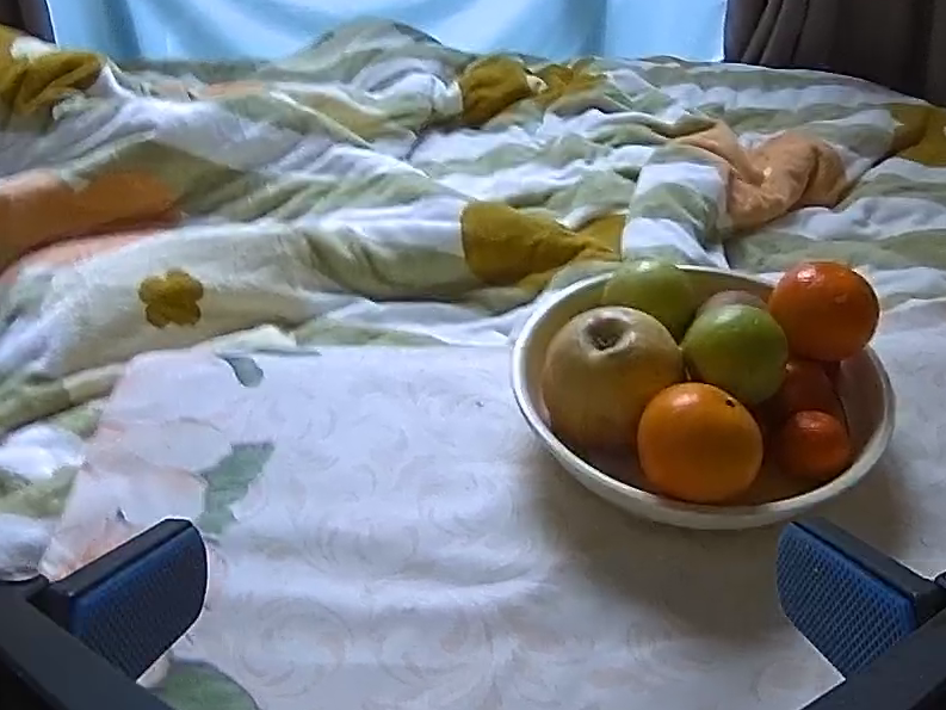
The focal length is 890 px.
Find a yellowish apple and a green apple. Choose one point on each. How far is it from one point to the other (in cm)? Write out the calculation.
Yellowish apple: at (610, 371), depth ≈ 40.9 cm
Green apple: at (734, 351), depth ≈ 40.7 cm
Difference across the image ≈ 5.9 cm
Depth difference = 40.9 - 40.7 = 0.2 cm
Total distance = sqrt(difference across the image^2 + depth difference^2) = sqrt(5.9^2 + 0.2^2) = 5.9 cm
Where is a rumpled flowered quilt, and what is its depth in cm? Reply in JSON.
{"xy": [35, 255], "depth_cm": 89.0}
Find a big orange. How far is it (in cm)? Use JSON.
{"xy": [698, 440], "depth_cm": 37.1}
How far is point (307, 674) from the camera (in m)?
0.340
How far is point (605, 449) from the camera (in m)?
0.425
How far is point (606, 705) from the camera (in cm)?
32.9
